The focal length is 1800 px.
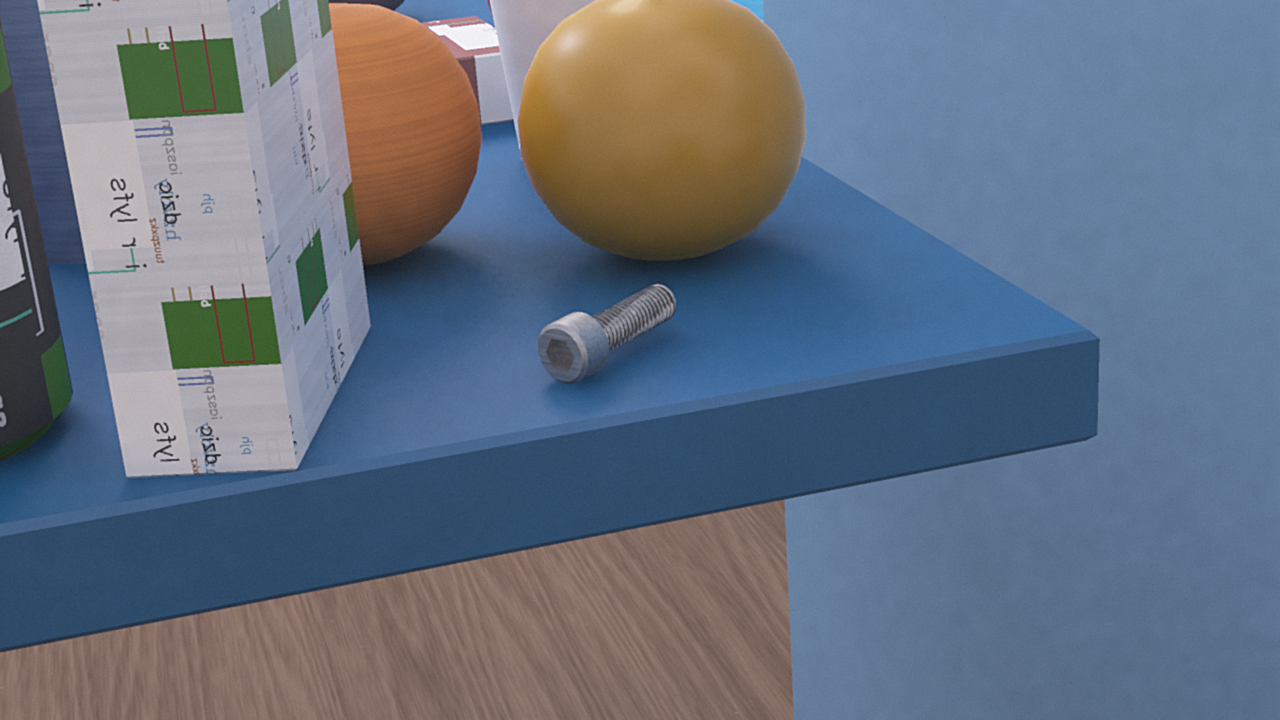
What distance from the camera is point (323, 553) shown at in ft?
1.323

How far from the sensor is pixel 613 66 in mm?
479

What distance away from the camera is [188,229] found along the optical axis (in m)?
0.377

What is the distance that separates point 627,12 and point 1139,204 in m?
0.355

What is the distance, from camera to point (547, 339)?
43.2cm

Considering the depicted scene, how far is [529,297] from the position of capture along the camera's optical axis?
19.60 inches

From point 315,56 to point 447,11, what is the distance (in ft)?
1.712

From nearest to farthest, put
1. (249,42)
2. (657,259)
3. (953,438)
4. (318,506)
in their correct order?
(249,42)
(318,506)
(953,438)
(657,259)

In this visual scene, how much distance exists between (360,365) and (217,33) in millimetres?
117

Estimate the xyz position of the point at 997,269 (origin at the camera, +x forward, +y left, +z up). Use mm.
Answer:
(910, -181, 46)

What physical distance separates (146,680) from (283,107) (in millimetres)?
1232

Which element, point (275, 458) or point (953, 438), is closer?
point (275, 458)

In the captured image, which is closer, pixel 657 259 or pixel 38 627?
pixel 38 627

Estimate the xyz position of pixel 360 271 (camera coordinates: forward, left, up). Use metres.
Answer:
(0.472, 0.073, 0.023)

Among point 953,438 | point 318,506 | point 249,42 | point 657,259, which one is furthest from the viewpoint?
point 657,259

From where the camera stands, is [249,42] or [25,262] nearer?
[249,42]

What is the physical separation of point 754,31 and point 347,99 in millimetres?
113

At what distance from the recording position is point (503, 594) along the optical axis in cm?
163.8

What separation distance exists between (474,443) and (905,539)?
0.718 m

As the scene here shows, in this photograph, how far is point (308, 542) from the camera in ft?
1.317

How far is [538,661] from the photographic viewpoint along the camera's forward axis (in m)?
1.522

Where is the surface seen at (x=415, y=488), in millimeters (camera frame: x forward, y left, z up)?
(405, 51, -29)

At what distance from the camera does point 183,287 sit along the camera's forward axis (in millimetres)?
382
